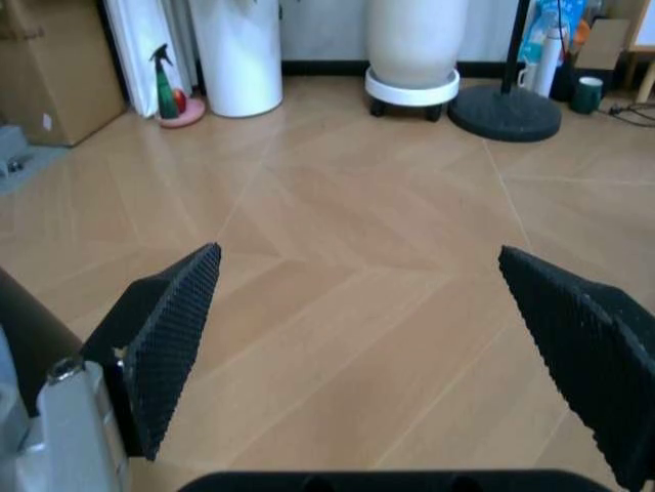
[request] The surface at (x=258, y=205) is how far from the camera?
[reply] roughly 1008 millimetres
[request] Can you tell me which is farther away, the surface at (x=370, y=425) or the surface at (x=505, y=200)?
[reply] the surface at (x=505, y=200)
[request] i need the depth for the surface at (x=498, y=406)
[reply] roughly 572 millimetres
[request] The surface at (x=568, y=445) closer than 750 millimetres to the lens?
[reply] yep
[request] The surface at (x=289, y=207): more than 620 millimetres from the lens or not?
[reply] yep
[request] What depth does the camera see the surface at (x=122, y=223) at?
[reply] roughly 967 millimetres
